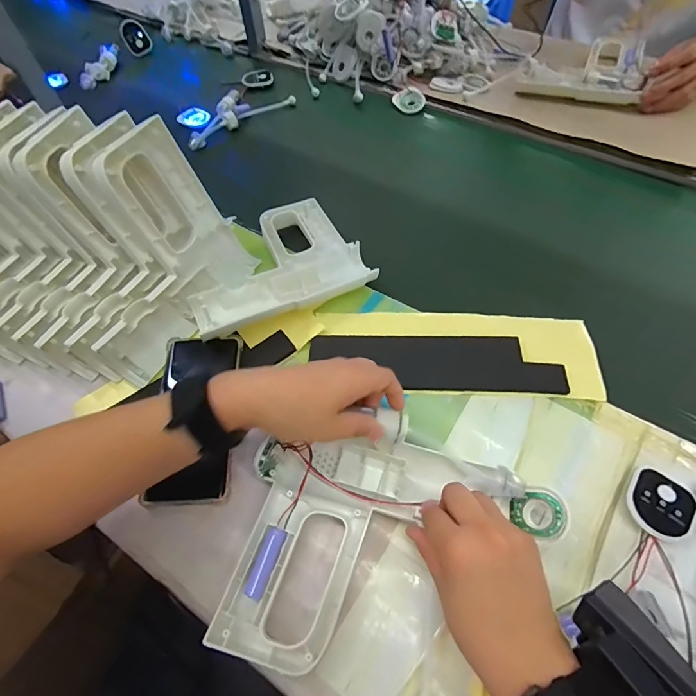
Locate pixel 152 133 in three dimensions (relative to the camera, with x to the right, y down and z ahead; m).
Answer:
(-0.189, -0.207, 0.385)

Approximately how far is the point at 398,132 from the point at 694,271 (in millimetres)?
524

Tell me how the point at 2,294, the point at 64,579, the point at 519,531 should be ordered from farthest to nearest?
the point at 2,294, the point at 64,579, the point at 519,531

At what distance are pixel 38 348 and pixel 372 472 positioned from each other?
0.34m

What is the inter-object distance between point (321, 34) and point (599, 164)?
554 mm

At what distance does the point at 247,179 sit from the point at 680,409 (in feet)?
2.67

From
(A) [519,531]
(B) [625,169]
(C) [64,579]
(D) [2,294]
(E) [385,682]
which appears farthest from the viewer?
(B) [625,169]

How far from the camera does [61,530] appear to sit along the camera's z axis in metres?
0.27

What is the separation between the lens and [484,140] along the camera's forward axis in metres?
0.68

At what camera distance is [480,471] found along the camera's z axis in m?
0.33

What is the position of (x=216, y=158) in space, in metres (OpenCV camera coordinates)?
(-0.229, -0.331, 0.695)

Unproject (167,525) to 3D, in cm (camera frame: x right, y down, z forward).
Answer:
(-16.0, 15.7, 35.2)

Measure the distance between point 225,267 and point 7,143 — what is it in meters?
0.22

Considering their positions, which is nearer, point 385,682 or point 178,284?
point 385,682

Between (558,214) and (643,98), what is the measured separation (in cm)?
22.3

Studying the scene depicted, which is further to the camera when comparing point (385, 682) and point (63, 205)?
point (63, 205)

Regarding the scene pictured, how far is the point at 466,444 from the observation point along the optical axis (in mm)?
372

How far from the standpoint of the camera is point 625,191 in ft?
2.08

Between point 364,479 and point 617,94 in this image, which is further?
point 617,94

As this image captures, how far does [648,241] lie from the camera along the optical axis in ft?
2.09

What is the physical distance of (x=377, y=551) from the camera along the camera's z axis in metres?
0.33

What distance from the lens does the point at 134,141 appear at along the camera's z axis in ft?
1.23

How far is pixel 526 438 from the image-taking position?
36.9 cm
